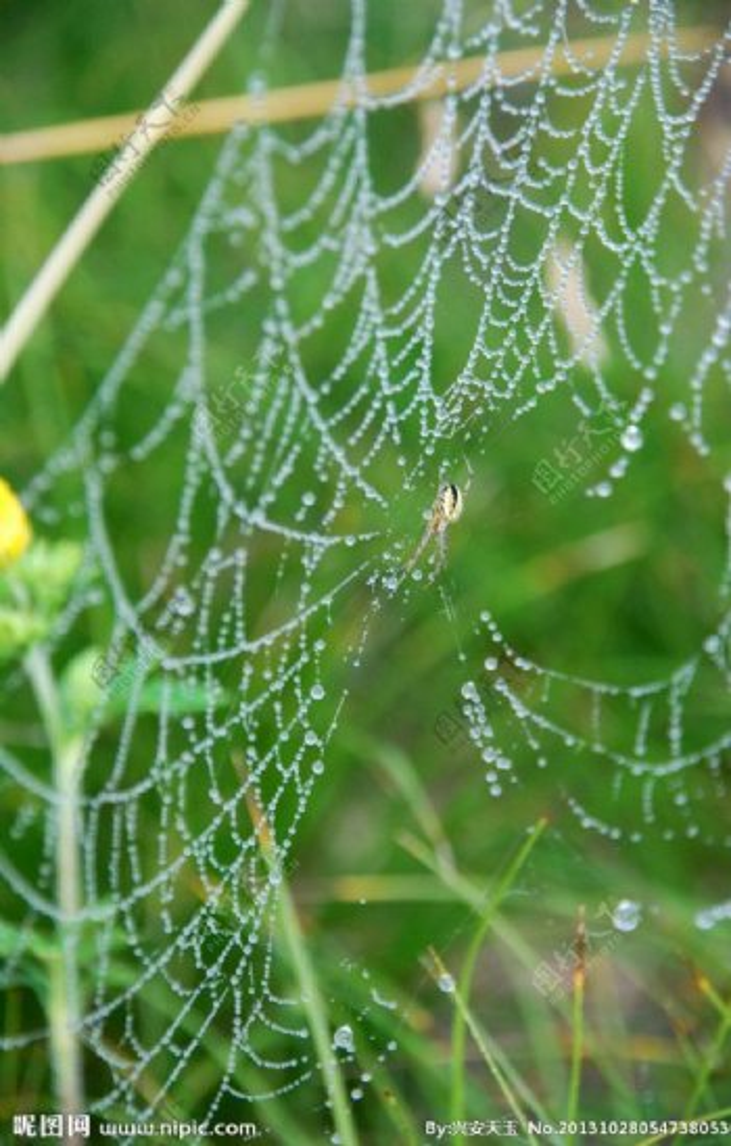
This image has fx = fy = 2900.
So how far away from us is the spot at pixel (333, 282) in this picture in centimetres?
52.8 cm.
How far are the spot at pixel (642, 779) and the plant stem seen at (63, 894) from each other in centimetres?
13.9 cm.
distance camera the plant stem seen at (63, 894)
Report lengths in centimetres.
39.4 cm.
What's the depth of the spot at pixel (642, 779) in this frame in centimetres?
50.1 cm.
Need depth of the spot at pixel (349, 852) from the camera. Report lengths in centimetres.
48.4 cm.
